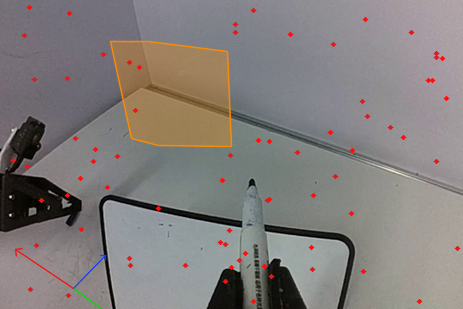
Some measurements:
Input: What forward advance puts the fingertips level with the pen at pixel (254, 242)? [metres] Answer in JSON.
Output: {"value_m": 0.013}
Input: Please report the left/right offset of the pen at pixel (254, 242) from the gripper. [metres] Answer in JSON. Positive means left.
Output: {"left_m": 0.002}
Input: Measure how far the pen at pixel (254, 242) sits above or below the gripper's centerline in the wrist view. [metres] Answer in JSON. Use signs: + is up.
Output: {"up_m": 0.006}
